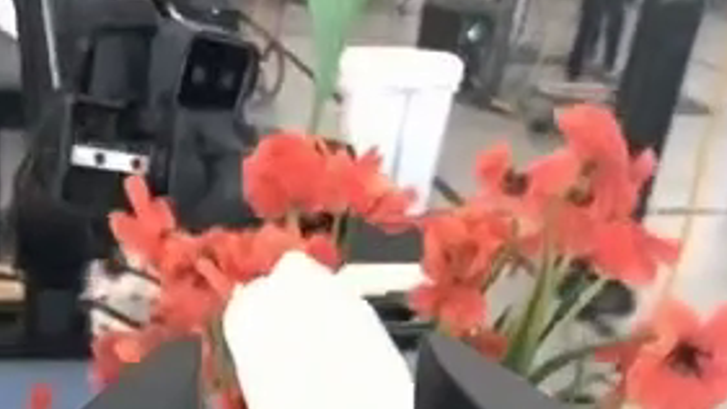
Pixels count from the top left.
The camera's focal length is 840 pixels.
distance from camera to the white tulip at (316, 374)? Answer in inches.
That's 6.6in.
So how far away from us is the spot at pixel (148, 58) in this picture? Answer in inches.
Maybe 19.5in.
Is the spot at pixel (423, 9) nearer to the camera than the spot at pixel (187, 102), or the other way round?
The spot at pixel (187, 102) is nearer.
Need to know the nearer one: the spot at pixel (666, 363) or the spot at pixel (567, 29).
The closer one is the spot at pixel (666, 363).
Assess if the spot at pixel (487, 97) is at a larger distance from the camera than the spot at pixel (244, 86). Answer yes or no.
Yes.
